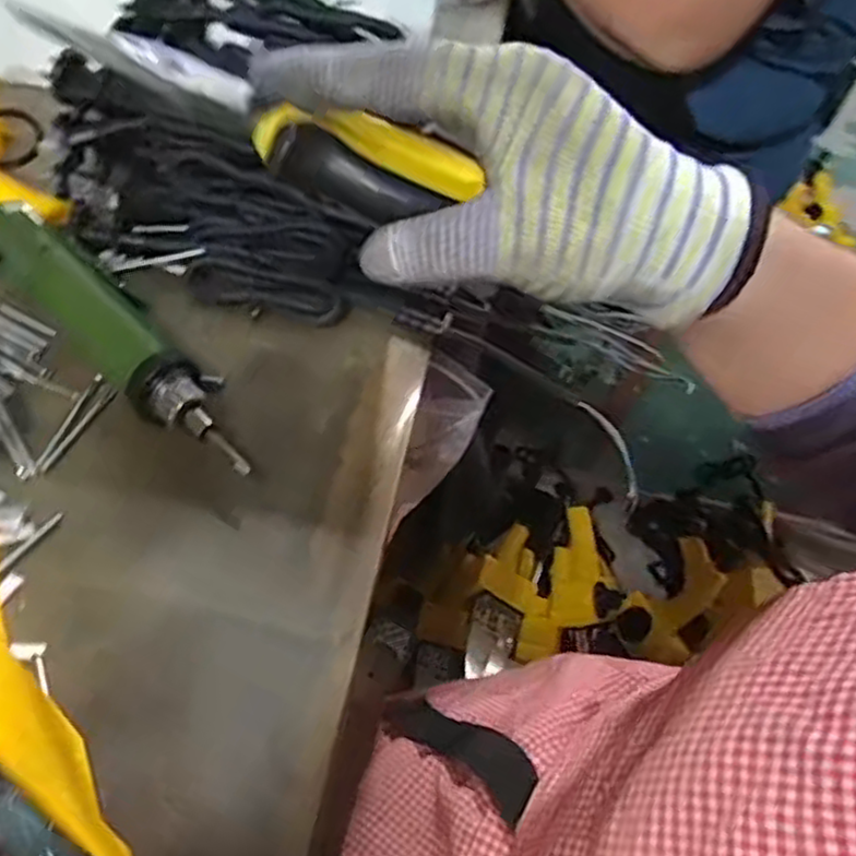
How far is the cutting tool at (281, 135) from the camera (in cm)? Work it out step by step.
Edges: (9, 11), (485, 181)
Physical span across the line of sight ≈ 17.9 cm
Span in the image = √((485 - 9)² + (181 - 11)²) = 505 px
Focal length ≈ 760 px
Depth = focal length × physical span / span in the image = 760 × 17.9 / 505 = 26.9 cm
